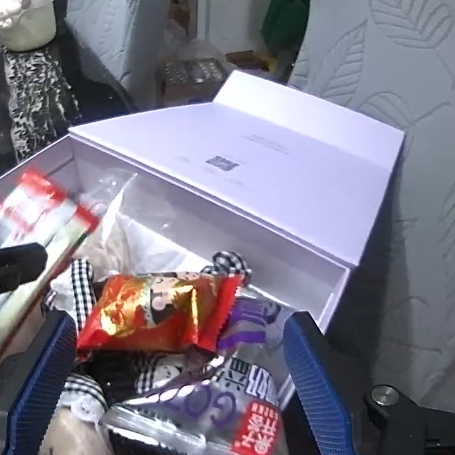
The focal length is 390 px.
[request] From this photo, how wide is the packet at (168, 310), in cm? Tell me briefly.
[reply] To grasp the packet at (168, 310), the gripper must open about 3.2 centimeters.
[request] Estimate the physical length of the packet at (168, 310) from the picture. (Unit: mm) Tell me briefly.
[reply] The true length of the packet at (168, 310), not its pixel size, is 58 millimeters.
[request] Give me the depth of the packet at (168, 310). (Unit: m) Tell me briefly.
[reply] Looking through the camera, the packet at (168, 310) is about 0.149 meters away.
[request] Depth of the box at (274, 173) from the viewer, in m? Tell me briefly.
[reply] The box at (274, 173) is at a depth of 0.275 meters.
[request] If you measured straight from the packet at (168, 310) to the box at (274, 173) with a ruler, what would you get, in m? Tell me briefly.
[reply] Going straight from the packet at (168, 310) to the box at (274, 173) covers 0.160 meters.
